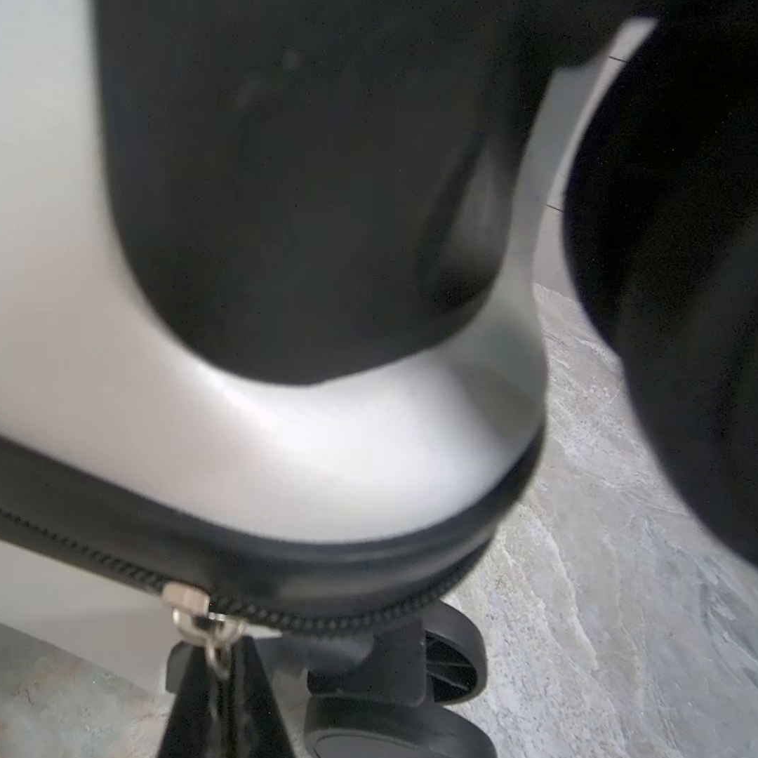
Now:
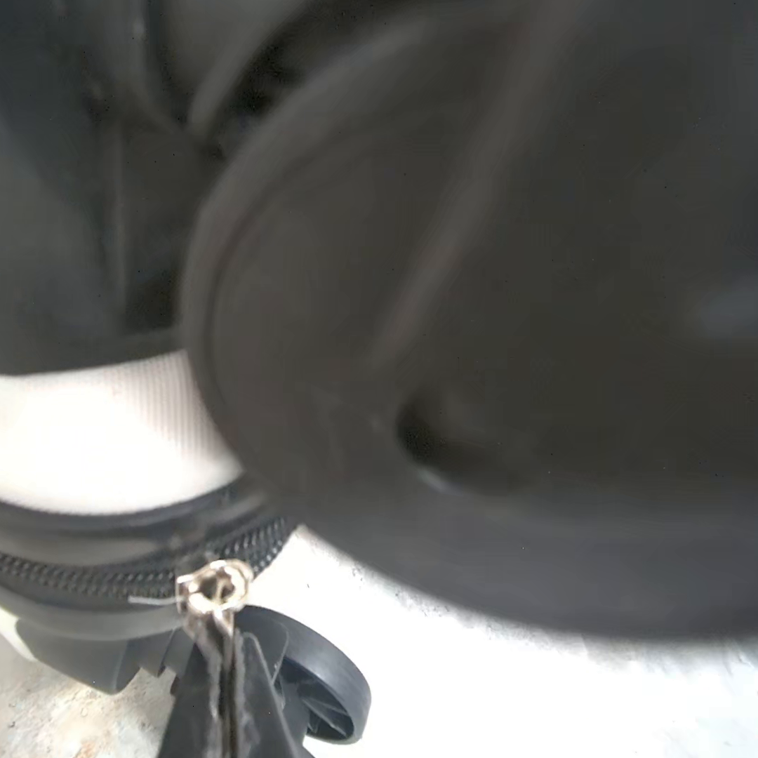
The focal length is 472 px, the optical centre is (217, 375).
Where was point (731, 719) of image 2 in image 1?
[726, 699]
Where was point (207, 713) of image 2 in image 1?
on the gripper
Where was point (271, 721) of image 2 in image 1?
on the gripper
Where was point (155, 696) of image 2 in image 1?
out of view
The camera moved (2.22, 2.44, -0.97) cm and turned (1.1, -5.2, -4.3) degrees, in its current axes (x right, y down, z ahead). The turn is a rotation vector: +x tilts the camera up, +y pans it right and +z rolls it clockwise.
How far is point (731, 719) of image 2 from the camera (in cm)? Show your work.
In image 1: (726, 699)
Lens distortion: small, but non-square pixels can throw off triangulation
Depth by eye ~ 20.8 cm
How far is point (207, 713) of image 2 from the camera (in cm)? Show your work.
In image 1: it moves with the camera, so can't triangulate
Depth by eye ~ 6.8 cm
